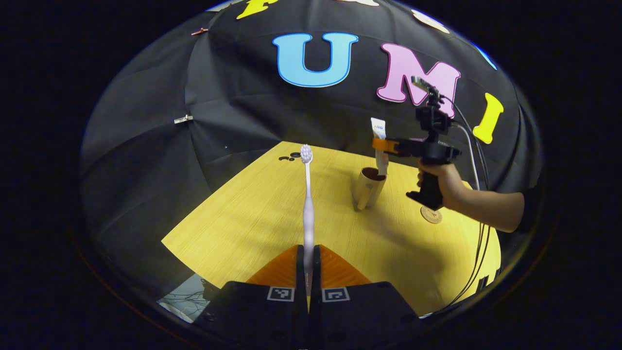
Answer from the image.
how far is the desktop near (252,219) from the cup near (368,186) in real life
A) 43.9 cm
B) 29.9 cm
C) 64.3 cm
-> B)
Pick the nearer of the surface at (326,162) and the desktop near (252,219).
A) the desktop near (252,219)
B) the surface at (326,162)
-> A)
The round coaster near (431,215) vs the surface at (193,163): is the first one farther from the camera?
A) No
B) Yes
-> A)
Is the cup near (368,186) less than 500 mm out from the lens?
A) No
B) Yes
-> B)
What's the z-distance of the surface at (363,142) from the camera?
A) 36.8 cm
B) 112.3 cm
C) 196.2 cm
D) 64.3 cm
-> D)
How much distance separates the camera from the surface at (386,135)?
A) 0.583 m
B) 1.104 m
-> A)
